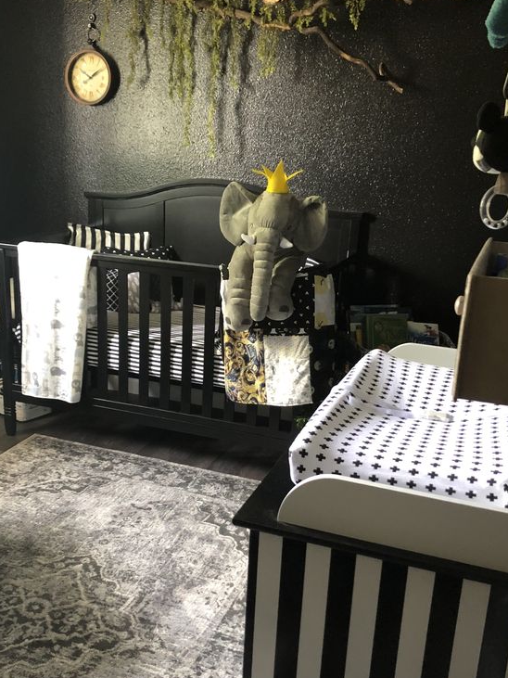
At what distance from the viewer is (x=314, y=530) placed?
3.89 ft

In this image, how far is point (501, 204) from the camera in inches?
129

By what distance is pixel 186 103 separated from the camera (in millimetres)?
3603

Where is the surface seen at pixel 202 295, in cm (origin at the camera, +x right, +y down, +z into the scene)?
(-27, -22, 376)

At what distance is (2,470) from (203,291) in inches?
55.9

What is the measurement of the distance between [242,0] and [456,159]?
1.20 m

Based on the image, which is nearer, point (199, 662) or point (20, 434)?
point (199, 662)

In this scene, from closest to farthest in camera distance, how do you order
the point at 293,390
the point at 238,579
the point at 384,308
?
the point at 238,579
the point at 293,390
the point at 384,308

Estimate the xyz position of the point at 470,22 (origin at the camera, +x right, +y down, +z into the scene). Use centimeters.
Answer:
(89, -129, 311)

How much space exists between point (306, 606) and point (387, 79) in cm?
258

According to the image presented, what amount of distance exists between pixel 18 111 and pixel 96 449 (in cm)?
197

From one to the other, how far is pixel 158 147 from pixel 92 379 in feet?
4.18

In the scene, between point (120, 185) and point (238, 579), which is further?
point (120, 185)

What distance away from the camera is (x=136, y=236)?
373 centimetres

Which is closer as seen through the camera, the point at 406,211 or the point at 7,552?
the point at 7,552

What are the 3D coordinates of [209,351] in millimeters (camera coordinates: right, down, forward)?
(-184, 54, 2966)

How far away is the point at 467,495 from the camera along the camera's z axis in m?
1.13

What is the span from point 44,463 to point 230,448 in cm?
80

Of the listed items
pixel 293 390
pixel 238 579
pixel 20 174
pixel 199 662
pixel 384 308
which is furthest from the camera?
pixel 20 174

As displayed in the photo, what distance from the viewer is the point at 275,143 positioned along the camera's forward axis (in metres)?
3.51

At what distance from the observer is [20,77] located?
3.89 m

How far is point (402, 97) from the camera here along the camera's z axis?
3262 mm

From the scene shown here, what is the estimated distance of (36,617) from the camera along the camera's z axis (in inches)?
78.6
